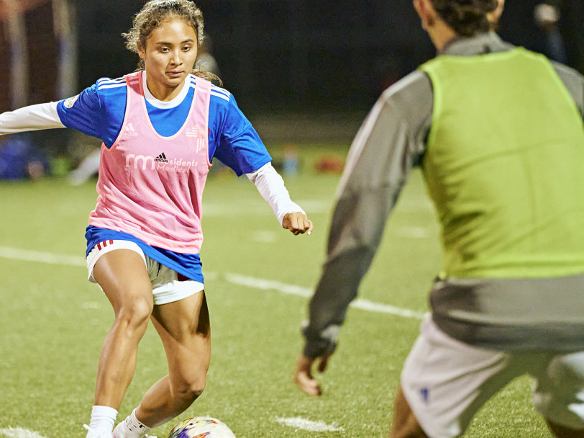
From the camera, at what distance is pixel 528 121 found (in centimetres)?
638

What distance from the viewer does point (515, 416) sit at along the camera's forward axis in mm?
11919

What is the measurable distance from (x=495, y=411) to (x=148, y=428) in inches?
93.4

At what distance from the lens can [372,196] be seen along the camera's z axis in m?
6.32

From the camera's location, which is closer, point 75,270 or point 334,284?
point 334,284

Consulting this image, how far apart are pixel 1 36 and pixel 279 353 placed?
105 ft

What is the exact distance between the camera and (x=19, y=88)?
153 ft

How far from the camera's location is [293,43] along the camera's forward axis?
243 feet

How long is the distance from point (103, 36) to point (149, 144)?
64.6 metres

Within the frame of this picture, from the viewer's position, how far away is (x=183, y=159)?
32.8 ft

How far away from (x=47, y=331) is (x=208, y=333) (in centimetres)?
737

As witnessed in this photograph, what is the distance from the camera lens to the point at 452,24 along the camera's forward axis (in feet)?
21.4

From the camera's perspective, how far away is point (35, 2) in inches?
1843

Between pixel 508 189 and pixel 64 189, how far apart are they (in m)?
33.8

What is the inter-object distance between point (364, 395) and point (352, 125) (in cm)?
5252

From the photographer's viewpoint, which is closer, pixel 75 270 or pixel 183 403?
pixel 183 403

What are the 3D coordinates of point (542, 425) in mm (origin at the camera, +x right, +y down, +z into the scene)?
(1216, 1000, 11568)

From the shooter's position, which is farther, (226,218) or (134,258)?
(226,218)

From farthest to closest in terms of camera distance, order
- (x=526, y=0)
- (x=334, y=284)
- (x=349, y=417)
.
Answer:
(x=526, y=0) > (x=349, y=417) > (x=334, y=284)

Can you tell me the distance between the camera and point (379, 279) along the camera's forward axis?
2105 centimetres

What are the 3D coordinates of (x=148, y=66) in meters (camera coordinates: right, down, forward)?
(-0.60, -0.64, 9.96)

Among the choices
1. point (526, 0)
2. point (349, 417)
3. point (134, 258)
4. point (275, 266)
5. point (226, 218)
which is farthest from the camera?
point (526, 0)

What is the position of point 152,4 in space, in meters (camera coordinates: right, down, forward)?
(-0.59, -0.90, 10.07)
